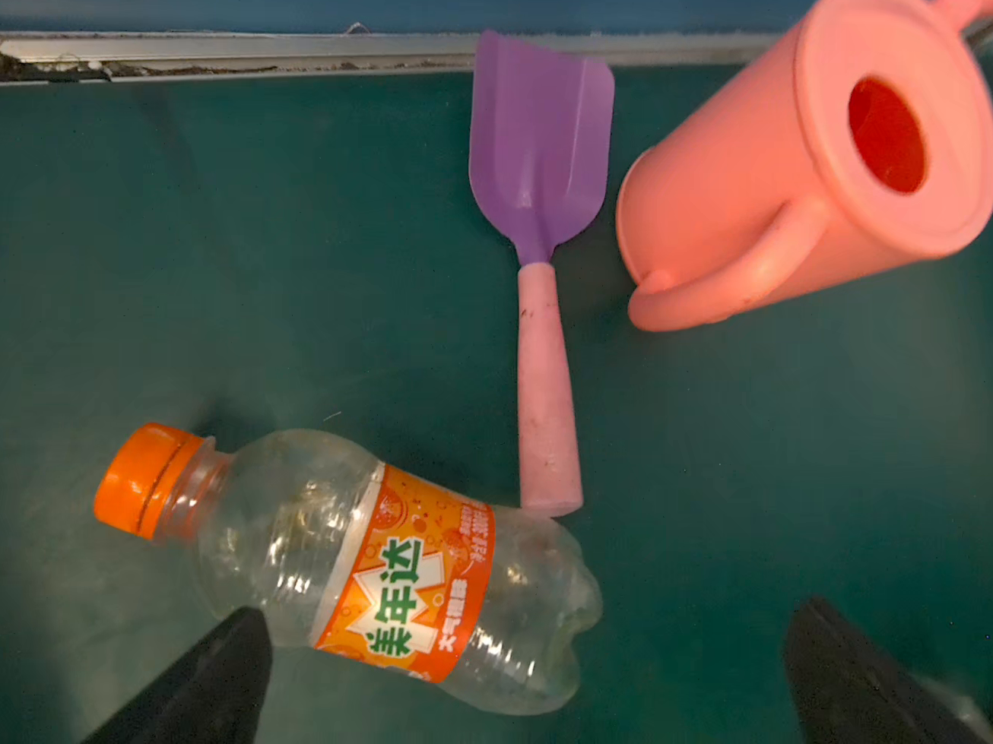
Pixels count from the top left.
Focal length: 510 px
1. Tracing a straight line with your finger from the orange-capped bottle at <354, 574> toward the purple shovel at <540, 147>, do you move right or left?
Right
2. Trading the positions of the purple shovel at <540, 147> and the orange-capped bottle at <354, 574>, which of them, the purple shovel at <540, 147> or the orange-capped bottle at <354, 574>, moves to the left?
The purple shovel
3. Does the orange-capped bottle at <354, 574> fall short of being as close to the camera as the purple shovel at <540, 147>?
No
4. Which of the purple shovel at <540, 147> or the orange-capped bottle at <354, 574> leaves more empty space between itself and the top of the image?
The orange-capped bottle
